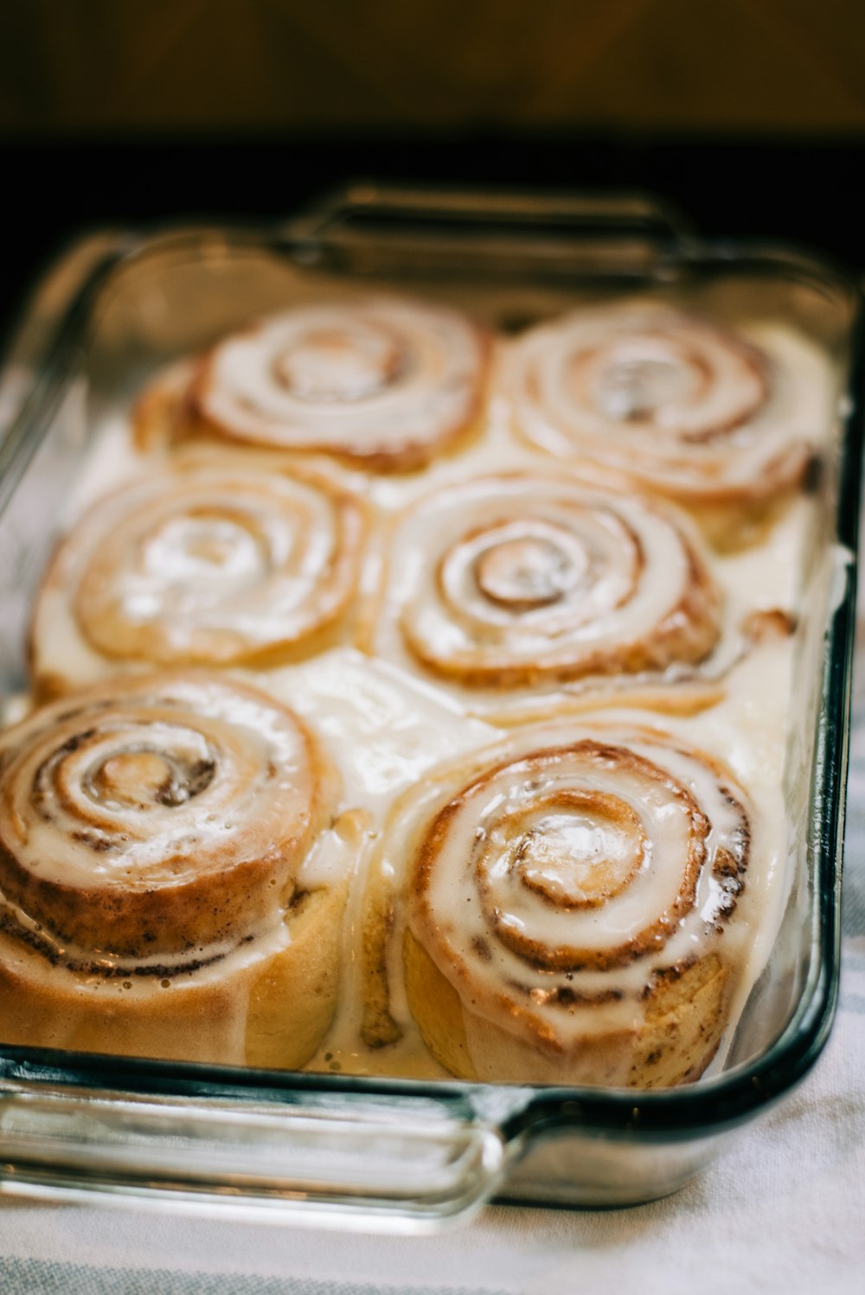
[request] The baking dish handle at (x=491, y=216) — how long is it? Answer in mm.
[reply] 125
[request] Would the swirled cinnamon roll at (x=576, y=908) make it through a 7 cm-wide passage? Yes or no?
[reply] No.
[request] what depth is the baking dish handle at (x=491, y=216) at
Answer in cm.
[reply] 66.2
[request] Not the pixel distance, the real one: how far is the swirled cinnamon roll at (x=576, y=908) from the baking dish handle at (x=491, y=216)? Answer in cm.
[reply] 26.8
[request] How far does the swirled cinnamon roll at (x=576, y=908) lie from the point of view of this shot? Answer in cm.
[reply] 48.3
